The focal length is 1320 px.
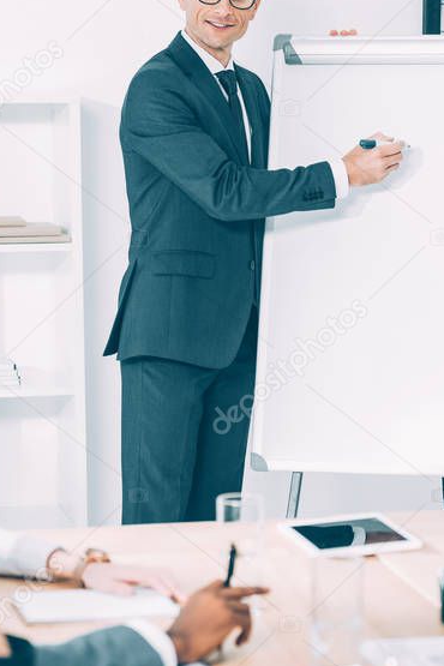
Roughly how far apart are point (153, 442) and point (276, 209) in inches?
24.1

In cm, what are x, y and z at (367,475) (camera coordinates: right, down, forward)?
(44, 43, 394)

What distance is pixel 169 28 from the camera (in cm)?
367

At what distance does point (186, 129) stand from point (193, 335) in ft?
1.53

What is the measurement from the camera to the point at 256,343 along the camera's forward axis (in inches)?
127

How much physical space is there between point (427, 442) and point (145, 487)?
67 centimetres

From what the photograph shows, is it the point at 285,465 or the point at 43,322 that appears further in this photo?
the point at 43,322

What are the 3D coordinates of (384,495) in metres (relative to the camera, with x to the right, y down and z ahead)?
(0.48, 0.48, 3.92)

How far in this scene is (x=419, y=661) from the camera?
1.54 metres

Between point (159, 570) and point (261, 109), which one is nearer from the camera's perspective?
point (159, 570)

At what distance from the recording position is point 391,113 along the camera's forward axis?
10.2ft

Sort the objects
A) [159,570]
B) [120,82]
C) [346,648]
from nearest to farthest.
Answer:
[346,648] < [159,570] < [120,82]

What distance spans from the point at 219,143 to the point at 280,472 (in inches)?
45.1

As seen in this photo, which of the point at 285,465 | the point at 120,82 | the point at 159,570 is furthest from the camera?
the point at 120,82

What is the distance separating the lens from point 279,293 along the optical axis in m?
3.12

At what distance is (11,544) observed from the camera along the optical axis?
6.41 ft

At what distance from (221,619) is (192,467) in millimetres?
1568

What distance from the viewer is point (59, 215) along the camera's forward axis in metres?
3.62

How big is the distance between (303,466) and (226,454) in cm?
23

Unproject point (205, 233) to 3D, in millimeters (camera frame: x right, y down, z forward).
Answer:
(-38, -230, 3102)

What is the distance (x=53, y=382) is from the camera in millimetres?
3650

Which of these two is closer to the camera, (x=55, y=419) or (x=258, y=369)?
(x=258, y=369)

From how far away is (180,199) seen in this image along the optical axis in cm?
309
